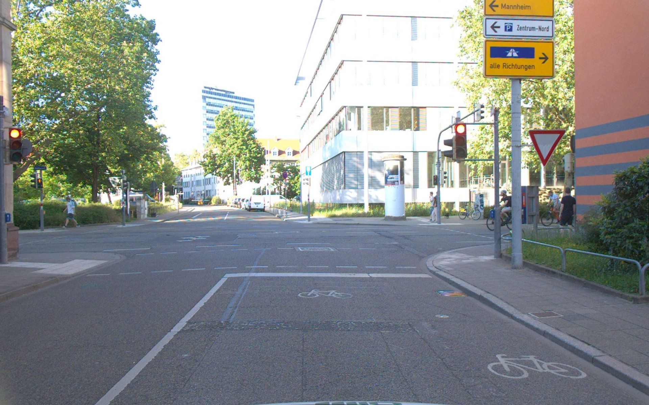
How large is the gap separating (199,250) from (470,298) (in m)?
10.1

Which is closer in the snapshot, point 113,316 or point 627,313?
point 627,313

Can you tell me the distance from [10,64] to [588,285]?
48.0 ft

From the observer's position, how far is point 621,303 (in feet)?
25.1

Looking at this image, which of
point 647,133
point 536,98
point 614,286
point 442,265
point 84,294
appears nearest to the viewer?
point 614,286

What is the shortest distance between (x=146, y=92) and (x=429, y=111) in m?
23.7

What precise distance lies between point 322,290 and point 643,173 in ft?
18.1

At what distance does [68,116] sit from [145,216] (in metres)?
13.3

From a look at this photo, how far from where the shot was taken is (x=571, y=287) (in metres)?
9.00

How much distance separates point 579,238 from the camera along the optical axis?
1149 centimetres

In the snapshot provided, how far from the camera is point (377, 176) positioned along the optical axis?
47464 mm

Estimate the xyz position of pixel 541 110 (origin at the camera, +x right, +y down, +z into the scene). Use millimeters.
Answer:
(15844, -6375, 40975)

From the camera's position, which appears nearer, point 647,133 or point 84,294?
point 84,294

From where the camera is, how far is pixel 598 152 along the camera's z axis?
16.2m

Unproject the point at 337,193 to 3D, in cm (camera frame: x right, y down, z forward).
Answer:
(73, -50, 5078)

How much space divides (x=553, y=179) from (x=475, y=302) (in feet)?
148

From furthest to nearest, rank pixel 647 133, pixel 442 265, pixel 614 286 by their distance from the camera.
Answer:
pixel 647 133, pixel 442 265, pixel 614 286

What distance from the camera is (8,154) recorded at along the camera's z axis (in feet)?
44.9

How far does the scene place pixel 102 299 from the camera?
9.06 meters

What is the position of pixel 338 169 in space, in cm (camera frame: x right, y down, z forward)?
(84, -266, 5065)

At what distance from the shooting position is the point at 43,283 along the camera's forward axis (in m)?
10.6

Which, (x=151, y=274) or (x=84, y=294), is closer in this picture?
(x=84, y=294)

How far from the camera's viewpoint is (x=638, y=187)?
30.8ft
